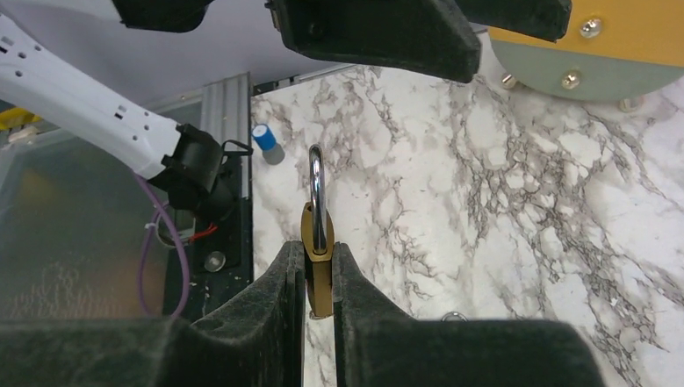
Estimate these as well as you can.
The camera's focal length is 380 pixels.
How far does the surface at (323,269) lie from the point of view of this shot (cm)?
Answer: About 13.8 cm from the camera.
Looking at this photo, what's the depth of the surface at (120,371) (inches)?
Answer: Maybe 1.2 in.
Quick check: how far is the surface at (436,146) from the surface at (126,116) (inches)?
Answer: It's about 15.5 in.
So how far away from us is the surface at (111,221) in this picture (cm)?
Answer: Looks like 60.3 cm.
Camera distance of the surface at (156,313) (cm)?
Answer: Maybe 50.0 cm.
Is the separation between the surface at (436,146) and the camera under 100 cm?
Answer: Yes
